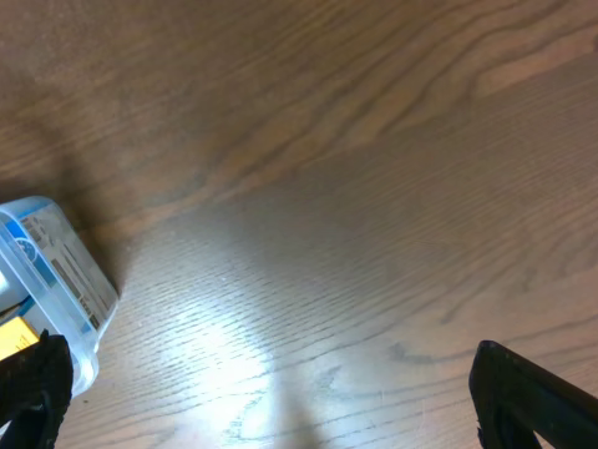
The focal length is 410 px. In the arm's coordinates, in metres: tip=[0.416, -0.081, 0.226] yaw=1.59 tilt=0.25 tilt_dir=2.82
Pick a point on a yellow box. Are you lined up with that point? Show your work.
Yellow box: pixel (13, 337)
Spot straight below the gripper: (248, 208)
Gap right in the image ≈ -0.148 m
Gap up in the image ≈ -0.065 m
Image right, in the arm's axes = (cos(yaw), sin(yaw)) = (cos(1.59), sin(1.59)) = (-0.019, 1.000)
Image up, in the arm's axes = (-sin(yaw), cos(yaw)) = (-1.000, -0.019)
Move = gap right · image right + gap up · image up = -0.148 · (-0.019, 1.000) + (-0.065) · (-1.000, -0.019) = (0.068, -0.147) m
New position = tip + move = (0.416, -0.081) + (0.068, -0.147) = (0.484, -0.228) m
Distance to move = √(0.068² + (-0.147)²) = 0.162 m
Lined up (within 0.02 m)? 0.162 ≥ 0.02, so no
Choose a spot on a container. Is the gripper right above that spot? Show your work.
Container: pixel (34, 247)
Spot straight below the gripper: (248, 208)
Gap right in the image ≈ -0.134 m
Gap up in the image ≈ -0.011 m
Image right, in the arm's axes = (cos(yaw), sin(yaw)) = (cos(1.59), sin(1.59)) = (-0.019, 1.000)
Image up, in the arm's axes = (-sin(yaw), cos(yaw)) = (-1.000, -0.019)
Move = gap right · image right + gap up · image up = -0.134 · (-0.019, 1.000) + (-0.011) · (-1.000, -0.019) = (0.014, -0.134) m
New position = tip + move = (0.416, -0.081) + (0.014, -0.134) = (0.430, -0.215) m
Distance to move = √(0.014² + (-0.134)²) = 0.135 m
Lined up (within 0.02 m)? 0.135 ≥ 0.02, so no
